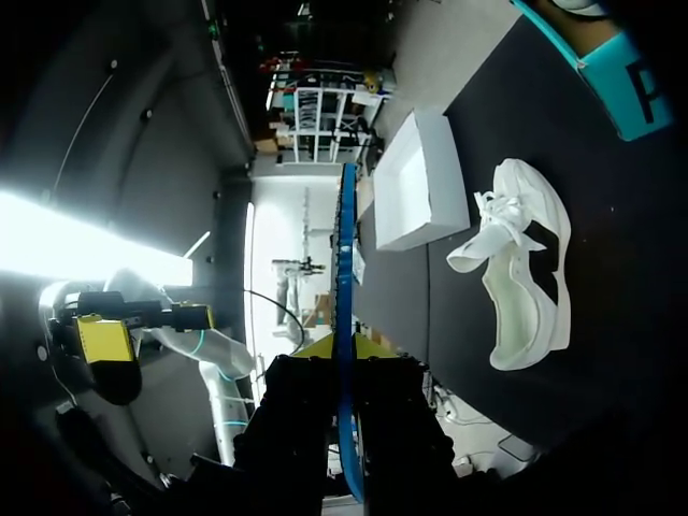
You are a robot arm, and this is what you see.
Need to know if the shoe at 524,274 is further from the camera than the surface at 387,327. no
Need to know if the surface at 266,184 is further from the camera than the surface at 433,244. yes
Need to know if the surface at 275,147 is further from the camera than the surface at 186,175. yes
Need to know if the surface at 214,161 is further from the camera than the surface at 403,119. yes
